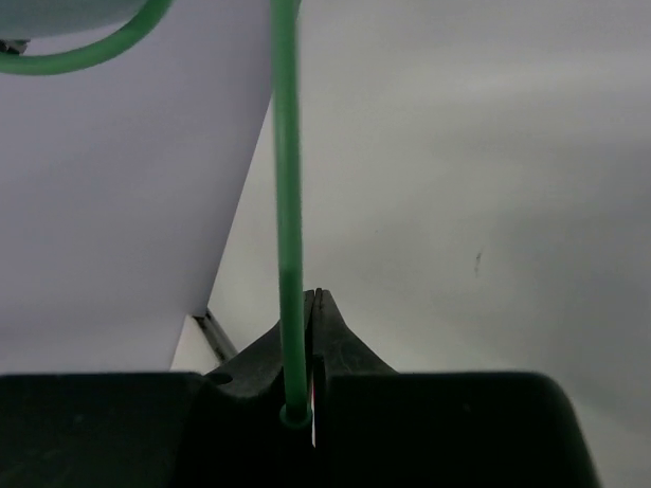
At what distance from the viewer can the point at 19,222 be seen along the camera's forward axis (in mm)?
552

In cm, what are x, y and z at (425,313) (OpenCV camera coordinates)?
(6.2, 4.3, 25.8)

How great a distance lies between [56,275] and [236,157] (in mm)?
309

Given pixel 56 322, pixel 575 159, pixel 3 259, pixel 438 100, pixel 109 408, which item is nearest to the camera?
pixel 109 408

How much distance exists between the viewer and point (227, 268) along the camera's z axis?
58.7cm

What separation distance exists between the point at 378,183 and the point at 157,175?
1.348 feet

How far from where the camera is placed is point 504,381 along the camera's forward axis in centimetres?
3.3

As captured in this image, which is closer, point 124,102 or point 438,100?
point 438,100

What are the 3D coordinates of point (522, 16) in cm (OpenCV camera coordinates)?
(11.6, -13.4, 24.4)

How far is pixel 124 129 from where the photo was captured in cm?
58.5

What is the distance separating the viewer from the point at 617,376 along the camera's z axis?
6.40 inches

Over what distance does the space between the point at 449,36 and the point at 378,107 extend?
7.9cm

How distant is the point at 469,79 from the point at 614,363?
0.19 m

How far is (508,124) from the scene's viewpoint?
9.29 inches

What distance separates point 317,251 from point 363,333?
10.8cm

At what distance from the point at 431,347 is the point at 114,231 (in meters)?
0.52

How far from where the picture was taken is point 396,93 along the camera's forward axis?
33.7 cm

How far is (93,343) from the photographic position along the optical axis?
0.63 metres

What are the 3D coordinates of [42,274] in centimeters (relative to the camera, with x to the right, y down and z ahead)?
(-39.1, 4.3, 57.7)

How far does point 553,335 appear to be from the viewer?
18.8 centimetres

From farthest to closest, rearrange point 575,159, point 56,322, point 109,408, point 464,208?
point 56,322
point 464,208
point 575,159
point 109,408

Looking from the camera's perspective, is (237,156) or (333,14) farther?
(237,156)

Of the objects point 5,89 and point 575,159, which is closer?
point 575,159
